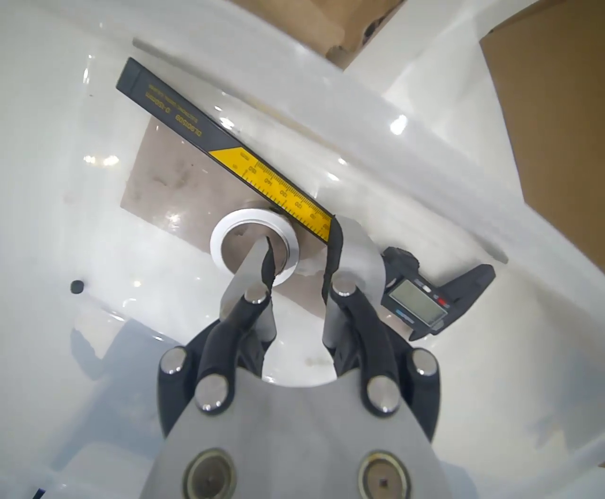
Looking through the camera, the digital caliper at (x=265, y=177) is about 12 cm away.
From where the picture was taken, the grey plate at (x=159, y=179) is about 12 cm away.
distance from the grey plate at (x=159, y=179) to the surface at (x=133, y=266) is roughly 7 cm
